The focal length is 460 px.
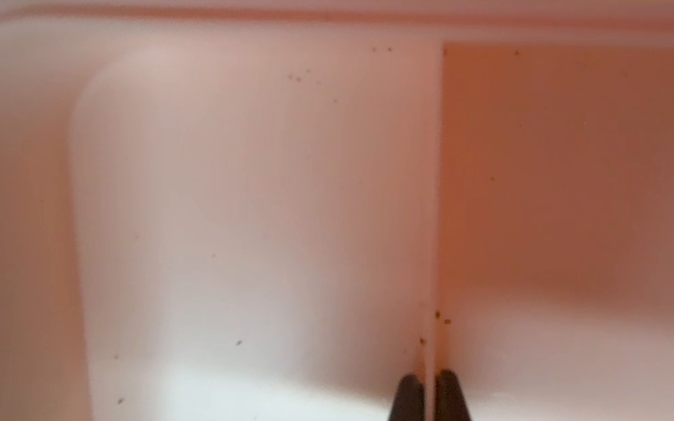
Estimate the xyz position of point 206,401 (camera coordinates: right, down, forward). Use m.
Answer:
(-0.030, 0.043, 0.131)

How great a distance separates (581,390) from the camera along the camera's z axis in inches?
4.60

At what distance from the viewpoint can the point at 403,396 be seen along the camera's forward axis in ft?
0.293

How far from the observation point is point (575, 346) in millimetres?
114

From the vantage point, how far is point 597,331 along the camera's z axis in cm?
11.2

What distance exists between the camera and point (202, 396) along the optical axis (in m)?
0.131

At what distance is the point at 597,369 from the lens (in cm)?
11.4

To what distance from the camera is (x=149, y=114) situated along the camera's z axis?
107mm

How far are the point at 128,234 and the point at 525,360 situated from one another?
0.101 metres

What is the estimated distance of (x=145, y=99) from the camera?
106mm

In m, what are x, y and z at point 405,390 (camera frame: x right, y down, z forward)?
(0.014, 0.031, 0.091)

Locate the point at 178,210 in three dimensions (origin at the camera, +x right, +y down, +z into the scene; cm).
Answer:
(-3.5, -0.1, 11.5)

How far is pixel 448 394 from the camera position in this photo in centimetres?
8.8

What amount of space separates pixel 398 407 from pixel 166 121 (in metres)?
0.073
